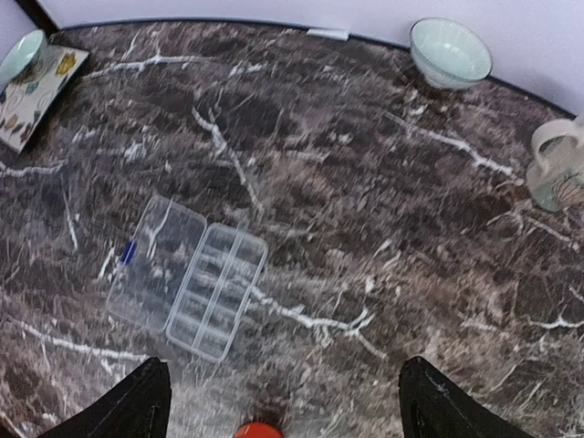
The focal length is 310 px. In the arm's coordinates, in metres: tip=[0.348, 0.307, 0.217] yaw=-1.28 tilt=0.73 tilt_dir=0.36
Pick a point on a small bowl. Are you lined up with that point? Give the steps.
Small bowl: pixel (453, 58)
Where the gripper would land if lowered vertically: (298, 331)
Error right in the picture ≈ 0.217 m
Error up in the picture ≈ 0.324 m
Picture right, in the arm's axes = (cos(yaw), sin(yaw)) = (cos(-1.28), sin(-1.28)) = (0.287, -0.958)
Picture up, in the arm's axes = (-sin(yaw), cos(yaw)) = (0.958, 0.287)
Move = error right × picture right + error up × picture up = 0.217 × (0.287, -0.958) + 0.324 × (0.958, 0.287) = (0.373, -0.115) m
New position = tip + move = (0.348, 0.307) + (0.373, -0.115) = (0.721, 0.192) m
Length of the move = √(0.373² + (-0.115)²) = 0.390 m
Lined up (within 0.02 m)? 0.390 ≥ 0.02, so no
